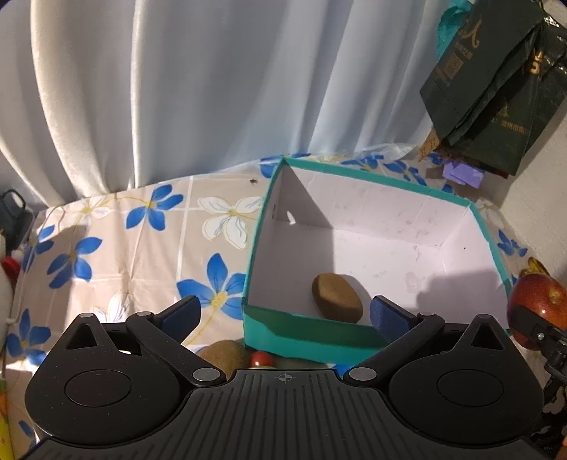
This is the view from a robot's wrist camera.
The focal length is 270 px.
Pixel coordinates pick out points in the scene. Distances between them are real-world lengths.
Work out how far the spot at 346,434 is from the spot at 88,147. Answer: approx. 45.0cm
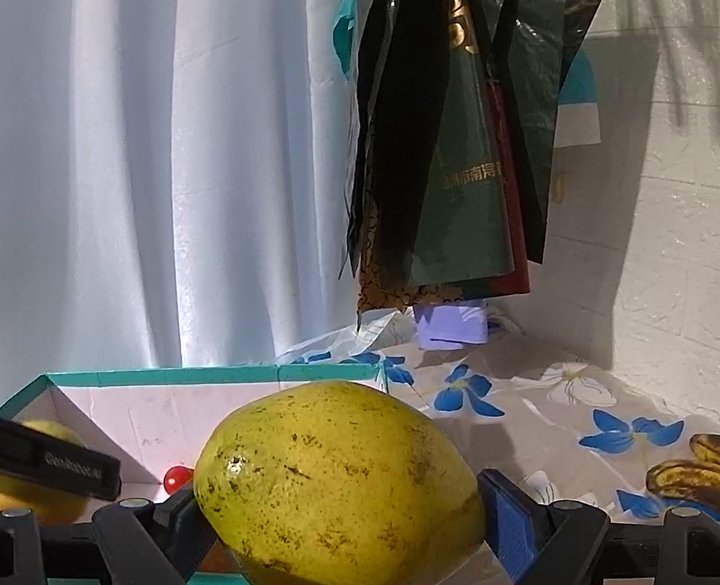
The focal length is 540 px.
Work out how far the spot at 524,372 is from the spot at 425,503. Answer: approx. 52.6cm
